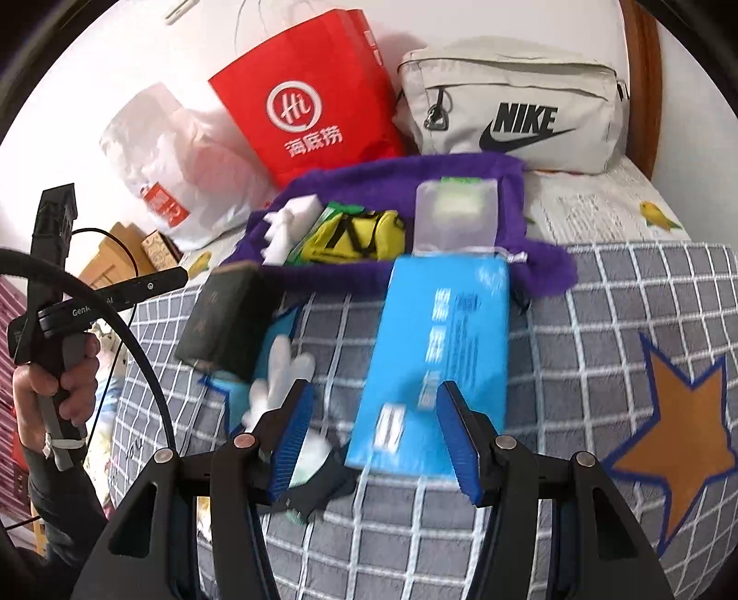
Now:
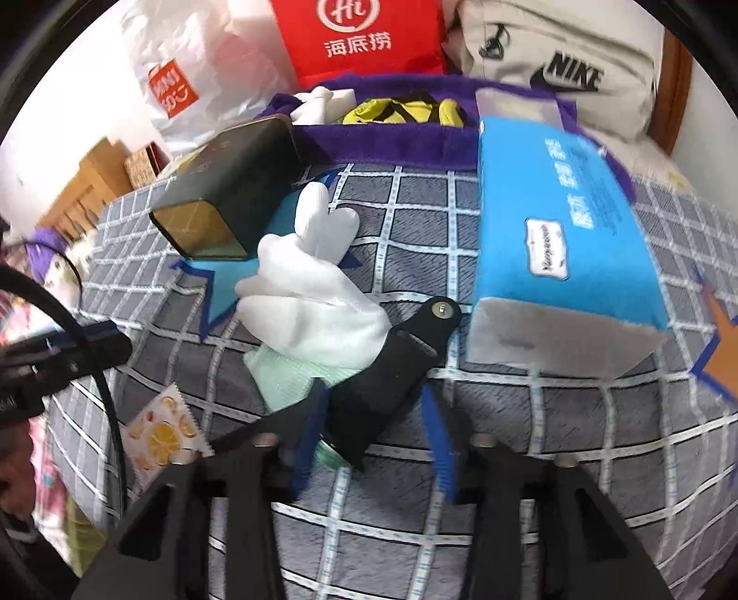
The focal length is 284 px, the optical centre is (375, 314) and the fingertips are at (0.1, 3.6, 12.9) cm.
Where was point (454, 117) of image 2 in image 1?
[390, 236]
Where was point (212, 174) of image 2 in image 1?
[208, 334]
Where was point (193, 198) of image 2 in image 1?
[200, 358]
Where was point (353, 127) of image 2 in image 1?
[306, 267]
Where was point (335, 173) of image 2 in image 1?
[301, 307]
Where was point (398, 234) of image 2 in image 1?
[342, 370]
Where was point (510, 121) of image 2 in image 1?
[420, 257]
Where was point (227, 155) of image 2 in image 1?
[217, 312]
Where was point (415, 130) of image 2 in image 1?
[353, 269]
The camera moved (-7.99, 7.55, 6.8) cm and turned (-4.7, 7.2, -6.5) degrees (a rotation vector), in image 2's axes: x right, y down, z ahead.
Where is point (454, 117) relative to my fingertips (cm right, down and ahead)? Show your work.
Same point in image 1: (390, 236)
Lens distortion: too large to triangulate
Depth ≈ 20.0 cm
Right of the camera ≈ 7.0 cm
Down from the camera ≈ -17.4 cm
From the fingertips = (right, down, depth) - fingertips = (7.0, -17.4, 20.0) - (0.1, 3.6, 12.9) = (6.9, -21.0, 7.1) cm
Would the fingertips close on that exact spot? no
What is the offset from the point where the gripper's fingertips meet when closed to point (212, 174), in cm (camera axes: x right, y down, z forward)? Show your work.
Same point in image 1: (208, 334)
Lens distortion: too large to triangulate
Depth ≈ 15.1 cm
Right of the camera ≈ -10.9 cm
Down from the camera ≈ -9.3 cm
From the fingertips = (right, down, depth) - fingertips = (-10.9, -9.3, 15.1) - (0.1, 3.6, 12.9) = (-11.0, -12.9, 2.2) cm
Would the fingertips close on that exact spot? no
